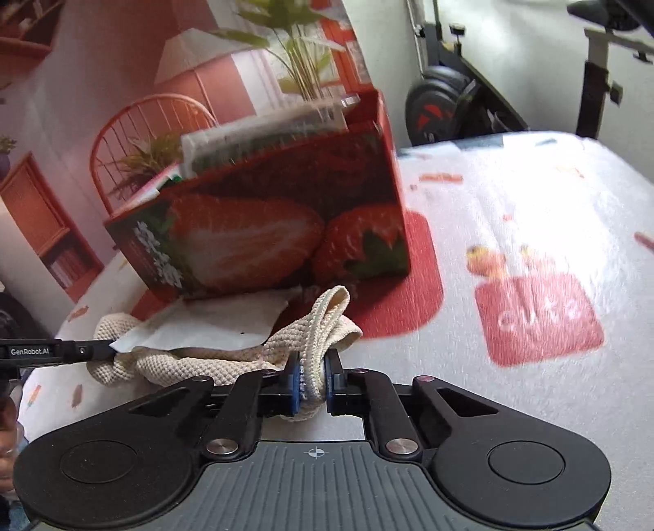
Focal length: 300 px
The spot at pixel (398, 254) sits 0.240 m from the camera.
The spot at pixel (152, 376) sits 0.190 m from the camera.
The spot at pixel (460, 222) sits 0.280 m from the camera.
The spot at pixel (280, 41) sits 0.665 m from the camera.
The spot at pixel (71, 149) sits 0.616 m from the camera.
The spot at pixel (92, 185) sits 0.703 m from the camera.
